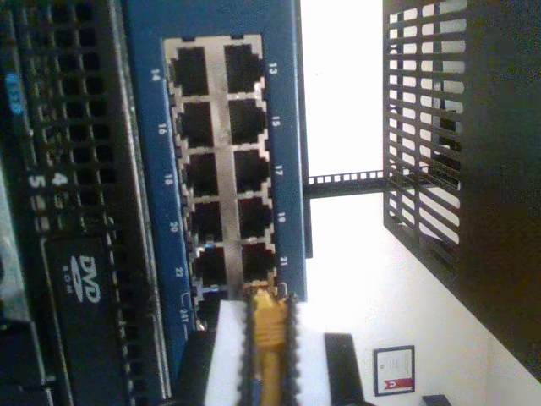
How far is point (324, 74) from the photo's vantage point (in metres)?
2.883

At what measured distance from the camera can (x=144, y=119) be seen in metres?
0.137

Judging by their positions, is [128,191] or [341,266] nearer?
[128,191]

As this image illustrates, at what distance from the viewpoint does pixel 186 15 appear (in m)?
0.132

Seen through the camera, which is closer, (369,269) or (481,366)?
(369,269)

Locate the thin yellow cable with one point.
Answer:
[270, 338]

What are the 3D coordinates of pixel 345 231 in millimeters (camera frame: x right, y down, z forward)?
(385, 168, 2891)

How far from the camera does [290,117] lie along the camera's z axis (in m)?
0.142

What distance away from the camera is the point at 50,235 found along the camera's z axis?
0.132 metres

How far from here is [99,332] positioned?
140 mm

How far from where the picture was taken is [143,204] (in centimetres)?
13.6

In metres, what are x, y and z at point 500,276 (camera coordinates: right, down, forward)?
(0.147, 0.049, 0.342)

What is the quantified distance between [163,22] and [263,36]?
0.026 m

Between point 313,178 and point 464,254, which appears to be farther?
point 313,178

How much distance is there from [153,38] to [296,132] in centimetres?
4.5

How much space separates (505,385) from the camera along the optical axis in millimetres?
3277

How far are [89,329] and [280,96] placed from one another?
0.267 ft

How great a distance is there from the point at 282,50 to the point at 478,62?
25.6cm

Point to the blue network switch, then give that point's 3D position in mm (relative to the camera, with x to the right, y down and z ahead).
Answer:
[287,128], at (3, -20, 143)
